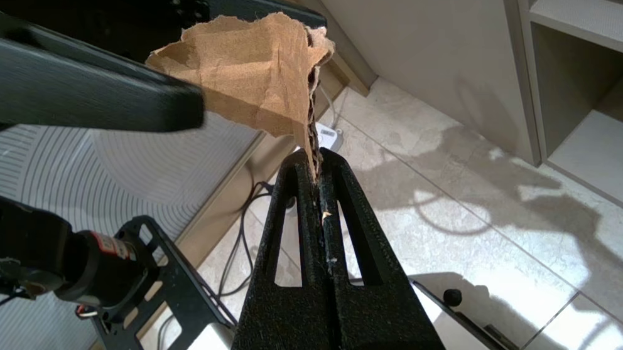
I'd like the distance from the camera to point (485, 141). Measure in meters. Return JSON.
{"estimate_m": 0.817}

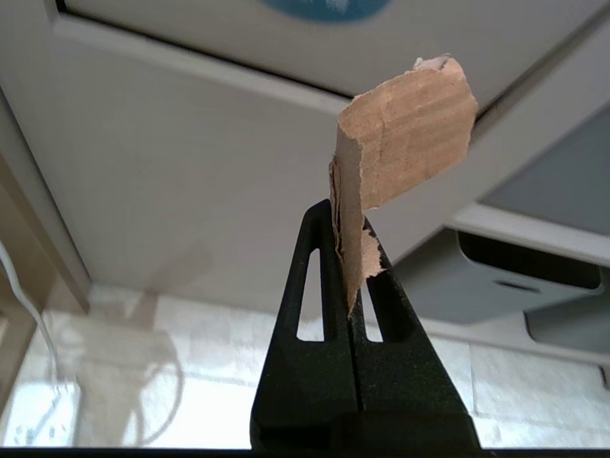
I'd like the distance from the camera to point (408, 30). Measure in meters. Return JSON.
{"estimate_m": 0.250}

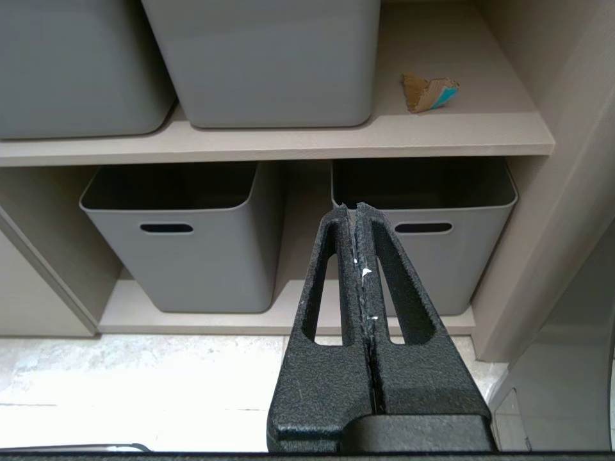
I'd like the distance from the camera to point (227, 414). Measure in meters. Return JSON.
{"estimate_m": 0.724}

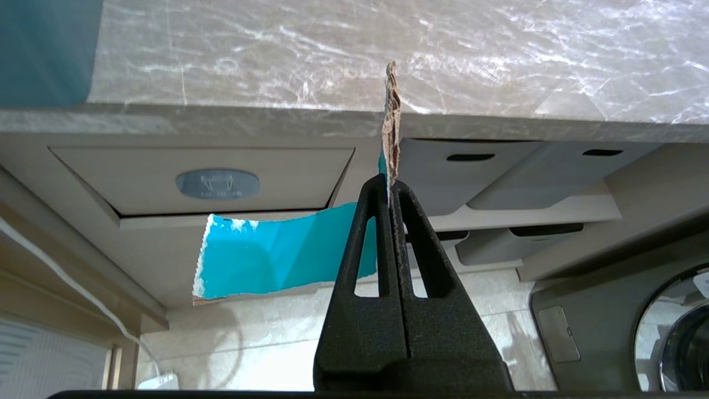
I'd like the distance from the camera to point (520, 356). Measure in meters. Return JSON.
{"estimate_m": 1.147}

